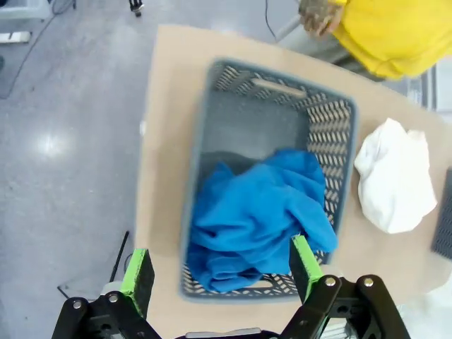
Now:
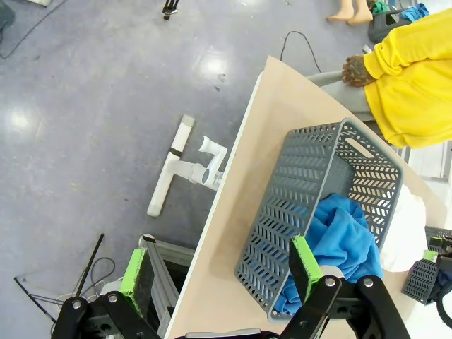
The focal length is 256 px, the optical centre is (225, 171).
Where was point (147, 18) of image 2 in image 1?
[120, 20]
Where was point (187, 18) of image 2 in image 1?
[158, 9]
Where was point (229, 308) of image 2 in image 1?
hidden
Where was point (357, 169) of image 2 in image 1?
[308, 114]
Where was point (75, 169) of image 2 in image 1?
[89, 177]
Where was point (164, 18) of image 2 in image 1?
[136, 15]
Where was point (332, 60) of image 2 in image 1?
hidden
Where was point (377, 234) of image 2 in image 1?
[336, 189]
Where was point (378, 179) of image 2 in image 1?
[332, 120]
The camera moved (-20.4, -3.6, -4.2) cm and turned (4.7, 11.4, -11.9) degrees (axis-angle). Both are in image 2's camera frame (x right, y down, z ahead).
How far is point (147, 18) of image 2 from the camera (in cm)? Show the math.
In image 1: (120, 20)
Lens distortion: too large to triangulate
Depth by eye ~ 109.4 cm
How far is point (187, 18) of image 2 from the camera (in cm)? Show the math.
In image 1: (158, 9)
Lens distortion: too large to triangulate
Depth by eye ~ 117.3 cm
